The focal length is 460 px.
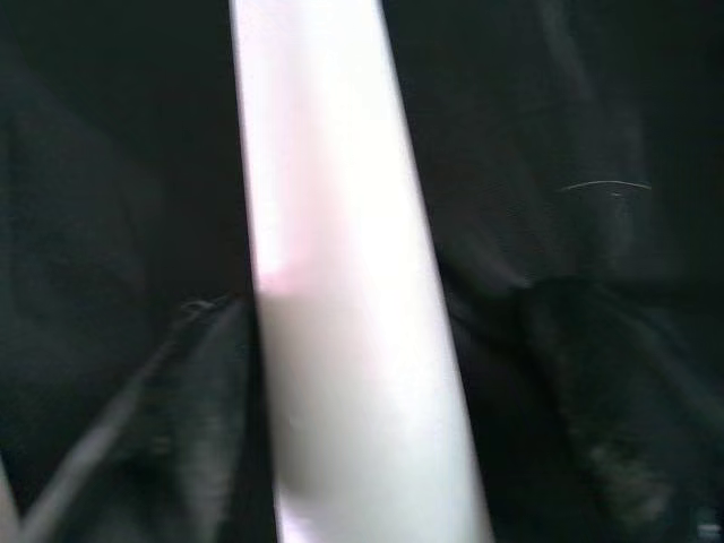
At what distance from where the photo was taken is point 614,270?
0.097 metres

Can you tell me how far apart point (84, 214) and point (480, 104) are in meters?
0.100

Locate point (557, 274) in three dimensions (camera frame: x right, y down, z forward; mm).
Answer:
(42, 2, 98)

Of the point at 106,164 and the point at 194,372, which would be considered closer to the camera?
the point at 194,372

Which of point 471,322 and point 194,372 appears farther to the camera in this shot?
point 471,322

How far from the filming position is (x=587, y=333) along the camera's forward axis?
76 millimetres

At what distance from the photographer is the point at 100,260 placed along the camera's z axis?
0.111m

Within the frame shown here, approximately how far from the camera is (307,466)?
3.14 inches

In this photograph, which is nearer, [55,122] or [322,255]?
[322,255]

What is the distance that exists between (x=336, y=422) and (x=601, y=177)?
76 millimetres

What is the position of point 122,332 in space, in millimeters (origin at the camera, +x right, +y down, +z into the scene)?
(-55, 15, 105)

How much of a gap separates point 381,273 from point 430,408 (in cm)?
2.6

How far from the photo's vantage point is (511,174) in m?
0.103

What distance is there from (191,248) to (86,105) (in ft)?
0.176

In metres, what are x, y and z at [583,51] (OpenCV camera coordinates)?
(0.051, -0.049, 0.104)

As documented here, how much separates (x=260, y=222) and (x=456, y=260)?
0.043 meters

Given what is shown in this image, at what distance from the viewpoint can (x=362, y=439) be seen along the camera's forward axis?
78mm

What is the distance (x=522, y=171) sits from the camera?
0.102 m

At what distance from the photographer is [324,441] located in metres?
0.079

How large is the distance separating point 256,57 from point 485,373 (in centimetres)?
8.4

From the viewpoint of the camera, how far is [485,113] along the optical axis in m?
0.105
